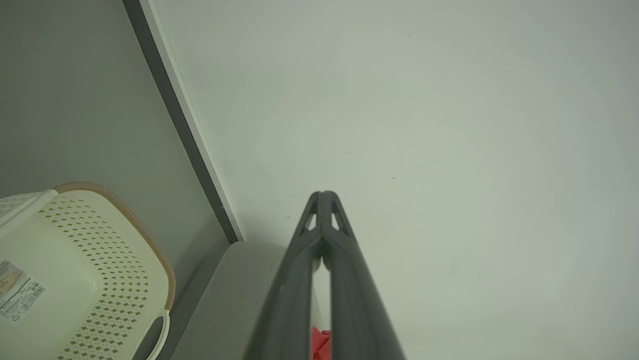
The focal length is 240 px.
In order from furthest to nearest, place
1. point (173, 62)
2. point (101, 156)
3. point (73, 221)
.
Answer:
point (173, 62)
point (101, 156)
point (73, 221)

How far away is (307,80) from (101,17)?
436 mm

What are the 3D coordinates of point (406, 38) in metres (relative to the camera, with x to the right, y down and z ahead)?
(0.149, -0.267, 0.416)

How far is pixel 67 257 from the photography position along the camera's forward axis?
360 millimetres

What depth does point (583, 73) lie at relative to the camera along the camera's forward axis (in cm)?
40.4

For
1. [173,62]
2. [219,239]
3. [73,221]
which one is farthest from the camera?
[219,239]

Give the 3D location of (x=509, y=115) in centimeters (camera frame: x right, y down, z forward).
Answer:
(36.8, -14.6, 45.8)

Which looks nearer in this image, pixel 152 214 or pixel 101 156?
pixel 101 156

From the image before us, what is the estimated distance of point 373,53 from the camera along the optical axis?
0.445 meters

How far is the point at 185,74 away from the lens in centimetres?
54.8

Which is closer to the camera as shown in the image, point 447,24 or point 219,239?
point 447,24

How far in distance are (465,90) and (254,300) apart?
653mm

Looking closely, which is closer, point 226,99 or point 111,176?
point 111,176

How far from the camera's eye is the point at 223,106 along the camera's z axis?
0.587 metres

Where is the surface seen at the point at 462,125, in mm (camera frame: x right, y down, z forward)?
(285, -131, 479)

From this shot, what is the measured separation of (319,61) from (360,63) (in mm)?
92

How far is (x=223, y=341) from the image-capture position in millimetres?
519

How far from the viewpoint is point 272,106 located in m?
0.584

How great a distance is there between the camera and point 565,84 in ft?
1.361

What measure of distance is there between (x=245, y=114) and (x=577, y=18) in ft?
2.166

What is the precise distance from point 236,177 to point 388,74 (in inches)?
18.90

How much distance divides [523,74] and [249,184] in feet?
2.202

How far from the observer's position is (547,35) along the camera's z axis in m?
0.379
